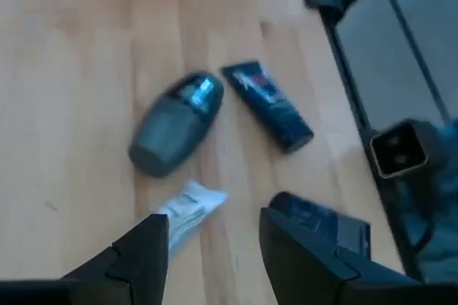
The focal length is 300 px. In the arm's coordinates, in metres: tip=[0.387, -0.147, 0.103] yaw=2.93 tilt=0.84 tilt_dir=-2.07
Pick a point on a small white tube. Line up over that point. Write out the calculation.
Small white tube: pixel (191, 209)
Where the gripper would land: (153, 259)
Error right in the picture ≈ 0.020 m
Error up in the picture ≈ 0.031 m
Picture right, in the arm's axes = (cos(yaw), sin(yaw)) = (cos(2.93), sin(2.93)) = (-0.978, 0.210)
Picture up, in the arm's axes = (-sin(yaw), cos(yaw)) = (-0.210, -0.978)
Move = error right · picture right + error up · picture up = 0.020 · (-0.978, 0.210) + 0.031 · (-0.210, -0.978) = (-0.026, -0.026) m
Goal = tip + move = (0.387, -0.147) + (-0.026, -0.026) = (0.361, -0.173) m
Distance to move = √((-0.026)² + (-0.026)²) = 0.037 m
Lined up before moving (within 0.02 m)? 0.037 ≥ 0.02, so no
